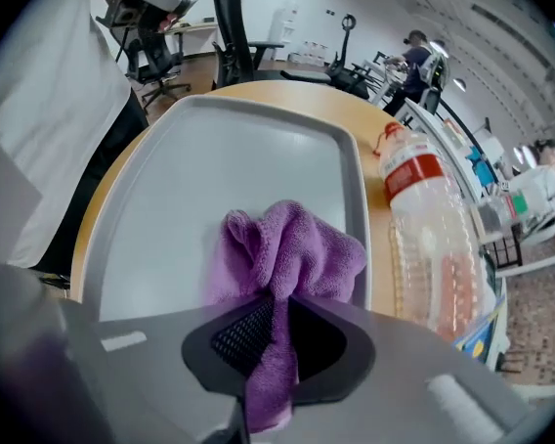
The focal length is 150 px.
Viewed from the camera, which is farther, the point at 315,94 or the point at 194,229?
the point at 315,94

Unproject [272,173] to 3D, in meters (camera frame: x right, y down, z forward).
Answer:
(-0.006, -0.052, 0.155)

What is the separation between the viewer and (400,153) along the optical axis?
145mm

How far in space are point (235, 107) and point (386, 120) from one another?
420 mm

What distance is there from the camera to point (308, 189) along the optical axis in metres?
0.155

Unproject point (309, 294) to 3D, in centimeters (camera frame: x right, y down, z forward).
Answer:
(2.4, 5.5, 10.3)

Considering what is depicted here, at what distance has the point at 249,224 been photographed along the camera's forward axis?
118 millimetres

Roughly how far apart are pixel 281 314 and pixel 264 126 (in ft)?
0.706

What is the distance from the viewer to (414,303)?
115 millimetres

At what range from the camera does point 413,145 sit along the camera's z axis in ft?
0.425

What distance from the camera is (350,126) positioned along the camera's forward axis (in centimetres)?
24.9

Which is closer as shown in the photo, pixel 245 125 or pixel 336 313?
pixel 336 313

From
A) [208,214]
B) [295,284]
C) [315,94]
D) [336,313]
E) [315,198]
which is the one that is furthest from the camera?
[315,94]

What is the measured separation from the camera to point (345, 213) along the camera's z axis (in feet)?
0.487

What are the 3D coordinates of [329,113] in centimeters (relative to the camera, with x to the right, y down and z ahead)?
(10.4, -22.2, 25.1)

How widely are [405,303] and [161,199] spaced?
0.290 m

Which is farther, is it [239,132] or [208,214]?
[239,132]

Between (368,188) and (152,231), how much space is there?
0.267 m

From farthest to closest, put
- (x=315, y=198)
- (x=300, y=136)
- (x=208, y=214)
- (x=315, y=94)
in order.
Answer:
(x=315, y=94) > (x=300, y=136) > (x=315, y=198) > (x=208, y=214)

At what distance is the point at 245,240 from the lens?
0.117 metres

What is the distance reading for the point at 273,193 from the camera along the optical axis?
146 mm

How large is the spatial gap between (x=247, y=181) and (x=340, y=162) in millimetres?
123

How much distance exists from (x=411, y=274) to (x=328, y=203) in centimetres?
13.3
